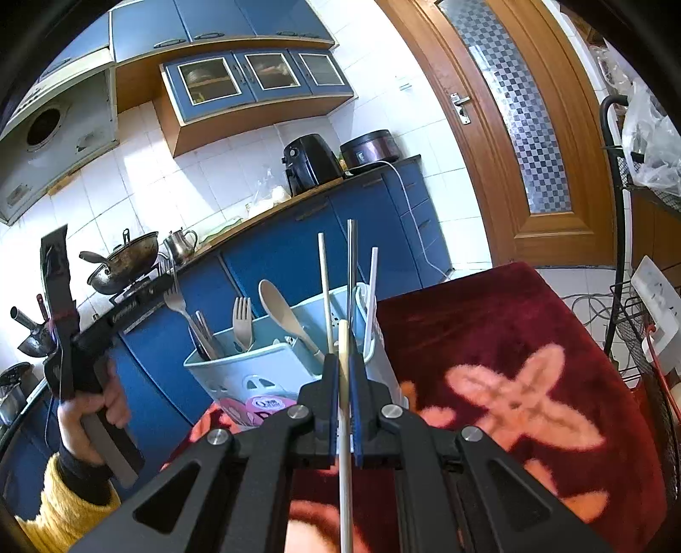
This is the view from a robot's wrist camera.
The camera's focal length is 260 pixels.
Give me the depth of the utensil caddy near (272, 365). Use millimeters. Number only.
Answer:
188
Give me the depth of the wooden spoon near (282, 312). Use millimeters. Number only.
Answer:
224
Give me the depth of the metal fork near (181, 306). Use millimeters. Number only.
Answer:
257
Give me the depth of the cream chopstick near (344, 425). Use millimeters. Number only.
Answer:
105
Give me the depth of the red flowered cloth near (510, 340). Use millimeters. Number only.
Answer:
254
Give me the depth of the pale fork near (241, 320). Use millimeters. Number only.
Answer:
254
